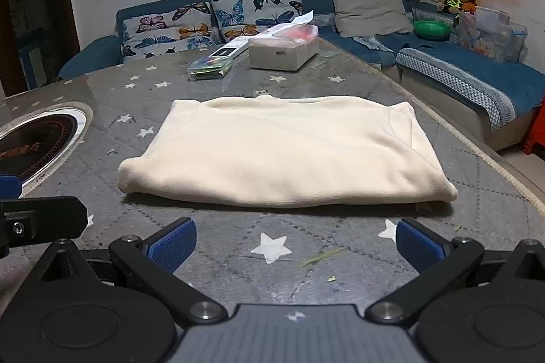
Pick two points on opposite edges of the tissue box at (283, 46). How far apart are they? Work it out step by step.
Real size ≈ 6.5 cm
Edge pixels: (283, 30), (284, 70)
Apparent size = √((284 − 283)² + (70 − 30)²) = 40 px
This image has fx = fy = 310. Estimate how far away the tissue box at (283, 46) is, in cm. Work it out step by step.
Depth = focal length × real size / apparent size = 310 × 6.5 / 40 = 50.4 cm
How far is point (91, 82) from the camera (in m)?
0.538
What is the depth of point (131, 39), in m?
1.705
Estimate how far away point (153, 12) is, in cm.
176.1
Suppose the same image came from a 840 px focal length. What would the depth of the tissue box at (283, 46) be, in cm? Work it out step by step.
Depth = focal length × real size / apparent size = 840 × 6.5 / 40 = 136.5 cm
